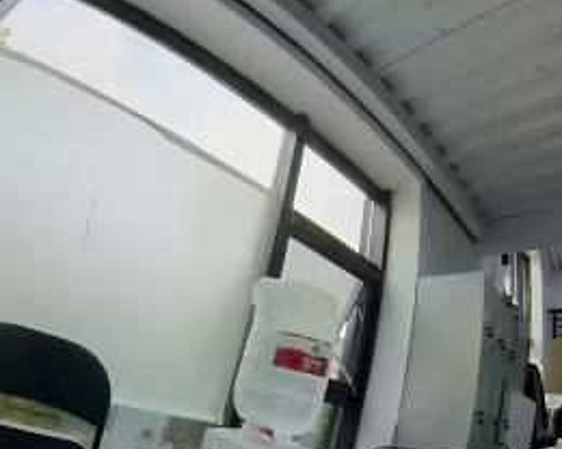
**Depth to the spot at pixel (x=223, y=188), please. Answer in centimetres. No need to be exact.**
159 centimetres

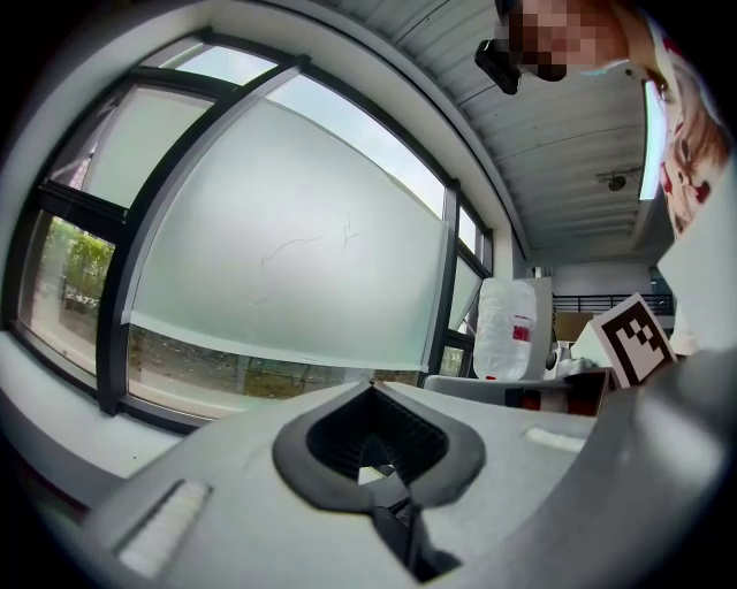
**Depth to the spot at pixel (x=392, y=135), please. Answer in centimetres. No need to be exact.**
107 centimetres

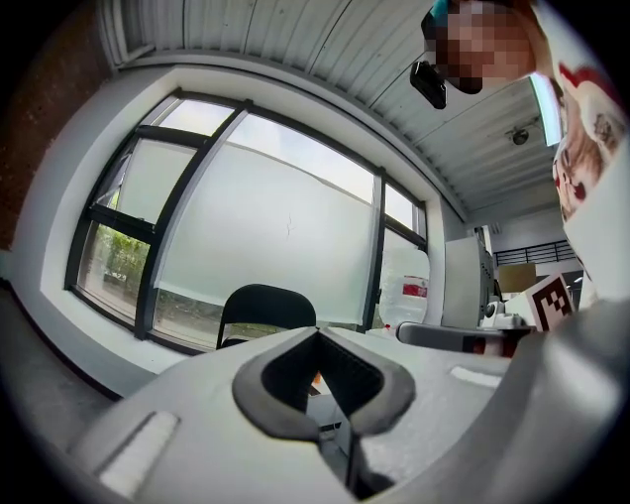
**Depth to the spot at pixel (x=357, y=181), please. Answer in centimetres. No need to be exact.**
150 centimetres

